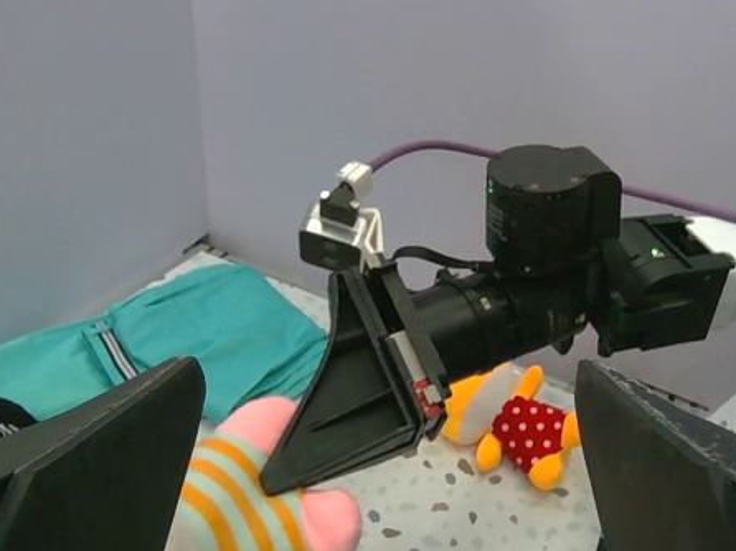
Input: Between the teal cloth @ x=220, y=315 and the pink stuffed toy @ x=245, y=550, which is nearer the lens? Tell me briefly.
Output: Going with the pink stuffed toy.
Input: Let's figure out how wide the red polka-dot outfit @ x=528, y=428 is. Roughly is fine. Tell me briefly.
Output: About 0.07 m.
Input: How distant is the red polka-dot outfit @ x=528, y=428 from the pink stuffed toy @ x=245, y=550? Roughly is fine. Tell me briefly.
Output: My estimate is 0.50 m.
